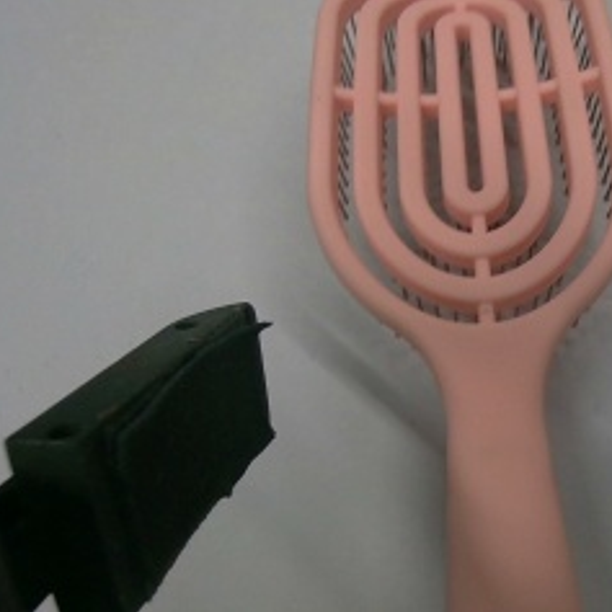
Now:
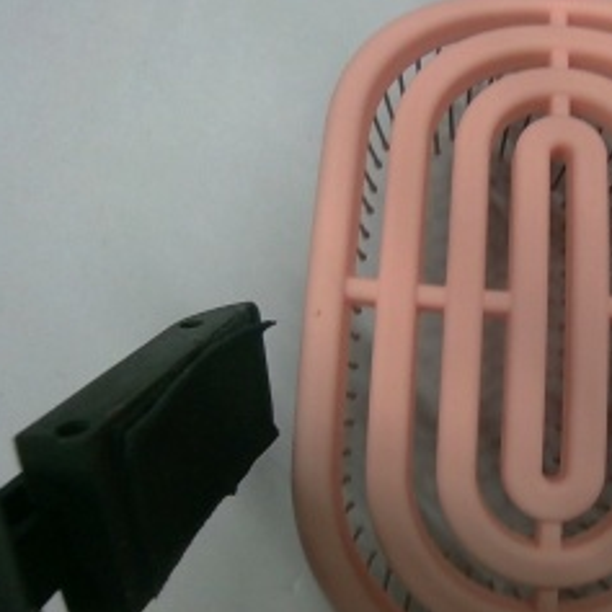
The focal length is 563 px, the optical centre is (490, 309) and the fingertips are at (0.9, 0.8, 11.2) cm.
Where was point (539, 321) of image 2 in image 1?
[456, 109]
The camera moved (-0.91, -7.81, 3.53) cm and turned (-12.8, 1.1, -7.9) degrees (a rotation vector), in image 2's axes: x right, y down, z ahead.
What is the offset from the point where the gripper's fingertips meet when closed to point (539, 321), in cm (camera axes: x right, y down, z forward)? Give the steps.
Same point in image 1: (456, 109)
Lens distortion: small
Corrected for the turn = (456, 109) rotated by (12.8, -1.1, 7.9) degrees = (481, -52)
Disparity in y = -52 − 321 = -373 px
Pixels from centre = -52 − 309 = -361 px
Depth = (focal length × move down − pixels from centre × move ahead) ÷ disparity = (563 × (-7.81) − (-361) × 3.53) ÷ (-373) = (-4397.03 − (-1274.33)) ÷ (-373) = -3122.7 ÷ (-373) = 8.4 cm
Right of the camera = (x − centre x) × depth ÷ focal length = (539 − 490) × 8.4 ÷ 563 = 0.7 cm
Down from the camera = (y − centre y) × depth ÷ focal length = (321 − 309) × 8.4 ÷ 563 = 0.2 cm
Offset = (right, down, depth) − fingertips = (0.7, 0.2, 8.4) − (0.9, 0.8, 11.2) = (-0.2, -0.6, -2.8) cm
Between the fingers? maybe
